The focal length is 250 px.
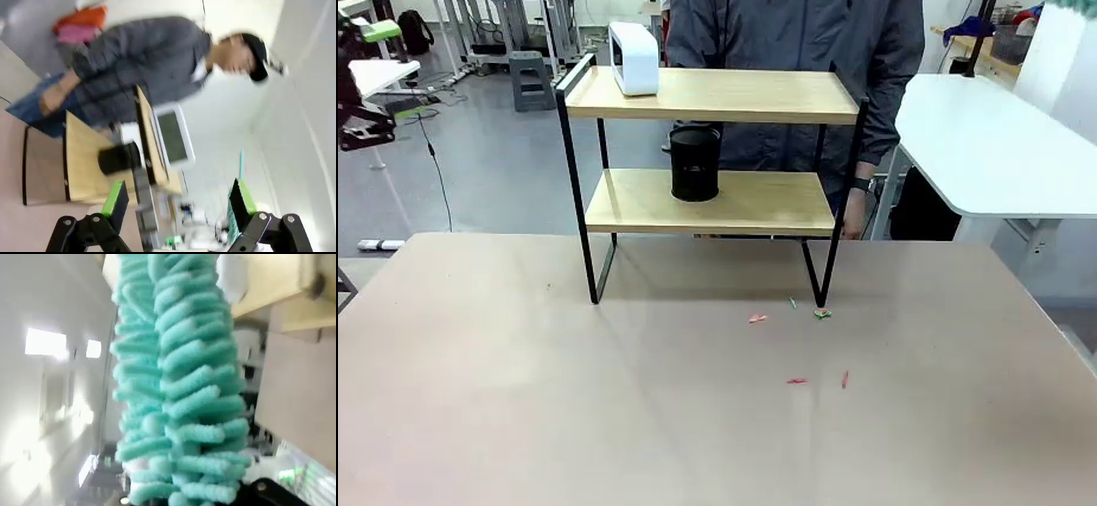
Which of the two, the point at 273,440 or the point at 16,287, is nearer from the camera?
the point at 16,287

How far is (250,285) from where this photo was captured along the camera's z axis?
52.6cm

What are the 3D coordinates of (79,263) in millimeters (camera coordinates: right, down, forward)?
(-1259, -1623, 3009)

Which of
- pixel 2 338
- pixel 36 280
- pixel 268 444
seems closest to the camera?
pixel 2 338

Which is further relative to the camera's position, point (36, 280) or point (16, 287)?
point (36, 280)

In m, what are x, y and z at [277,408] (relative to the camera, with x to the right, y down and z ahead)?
(0.459, 0.119, 0.943)

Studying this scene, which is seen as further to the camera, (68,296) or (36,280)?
(68,296)

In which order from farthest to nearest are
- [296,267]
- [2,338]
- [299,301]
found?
[2,338], [299,301], [296,267]

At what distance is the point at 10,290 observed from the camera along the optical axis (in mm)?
1627

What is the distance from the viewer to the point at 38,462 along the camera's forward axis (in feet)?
8.09

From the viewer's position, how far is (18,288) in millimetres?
1731

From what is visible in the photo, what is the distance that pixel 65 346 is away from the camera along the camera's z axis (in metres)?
3.10

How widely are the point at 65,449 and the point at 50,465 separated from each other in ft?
1.87

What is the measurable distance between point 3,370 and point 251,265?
6.596 feet

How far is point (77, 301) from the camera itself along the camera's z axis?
3253mm

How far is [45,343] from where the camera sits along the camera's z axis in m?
2.52

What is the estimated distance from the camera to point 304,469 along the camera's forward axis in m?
0.87

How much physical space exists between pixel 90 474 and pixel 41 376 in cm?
230.5

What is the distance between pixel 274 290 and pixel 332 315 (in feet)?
0.60

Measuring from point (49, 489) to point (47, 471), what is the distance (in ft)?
0.88

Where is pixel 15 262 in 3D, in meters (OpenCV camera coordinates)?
(-1.280, -0.971, 1.582)

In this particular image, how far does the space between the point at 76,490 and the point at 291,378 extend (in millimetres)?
3996

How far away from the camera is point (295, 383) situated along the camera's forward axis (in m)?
0.83
